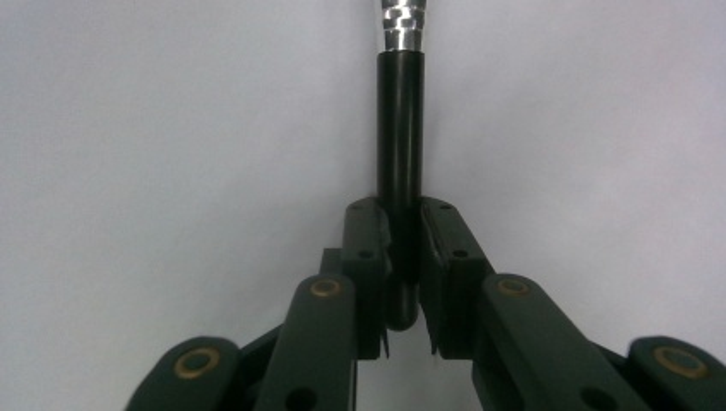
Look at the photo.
Operator: How far is the spot at [264, 115] from where the picture was taken, in meters?
Robot: 0.10 meters
Operator: How far away from the viewer does the spot at [516, 252] sit, in meters?
Robot: 0.11 meters
Operator: Compare the spot at [105, 17] with the spot at [396, 393]: which one is closer to the camera?
Robot: The spot at [105, 17]
Operator: Tell me the distance from the camera to the spot at [36, 362]. (Unit: meters)
Robot: 0.11 meters
Operator: Camera-to-spot at [651, 161] range, in meters?
Robot: 0.12 meters
Operator: Compute the depth of the spot at [264, 47] in camera coordinates. (Unit: meters)
Robot: 0.10 meters
Operator: Can you estimate how far the spot at [396, 393] is from the spot at [264, 115], in meters?
Robot: 0.09 meters
